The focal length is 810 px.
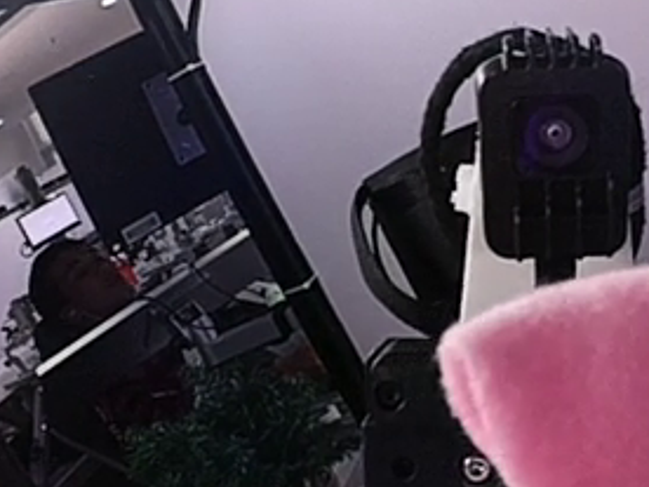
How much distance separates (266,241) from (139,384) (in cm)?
34.8

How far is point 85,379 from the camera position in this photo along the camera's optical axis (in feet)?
3.193

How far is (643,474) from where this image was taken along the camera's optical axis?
2.93 inches

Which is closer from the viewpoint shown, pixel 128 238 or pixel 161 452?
pixel 161 452

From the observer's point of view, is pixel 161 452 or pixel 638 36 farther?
pixel 161 452

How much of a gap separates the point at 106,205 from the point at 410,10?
1.455 feet

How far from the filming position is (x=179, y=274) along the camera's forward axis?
1008 mm

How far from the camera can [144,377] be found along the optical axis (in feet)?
3.461

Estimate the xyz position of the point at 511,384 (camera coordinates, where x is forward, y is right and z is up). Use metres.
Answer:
(0.075, 0.018, -0.014)

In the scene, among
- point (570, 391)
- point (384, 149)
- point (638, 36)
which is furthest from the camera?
point (384, 149)

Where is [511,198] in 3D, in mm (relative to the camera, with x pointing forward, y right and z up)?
(189, 45, 11)

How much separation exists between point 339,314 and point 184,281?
0.827ft

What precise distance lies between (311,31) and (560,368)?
71.3 cm

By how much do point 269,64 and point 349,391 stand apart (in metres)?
0.356

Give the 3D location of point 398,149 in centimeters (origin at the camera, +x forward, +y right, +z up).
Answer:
(76.4, 7.0, 9.0)

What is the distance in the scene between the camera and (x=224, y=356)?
105.1 centimetres

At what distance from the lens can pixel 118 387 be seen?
102.8 centimetres

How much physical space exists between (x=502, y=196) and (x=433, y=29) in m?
0.559

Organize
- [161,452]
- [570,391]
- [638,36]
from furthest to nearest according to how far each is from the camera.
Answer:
[161,452]
[638,36]
[570,391]

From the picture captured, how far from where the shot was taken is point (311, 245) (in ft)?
2.746

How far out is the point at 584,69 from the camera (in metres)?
0.172

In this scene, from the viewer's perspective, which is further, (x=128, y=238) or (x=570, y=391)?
(x=128, y=238)

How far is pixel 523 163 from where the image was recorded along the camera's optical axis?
184mm
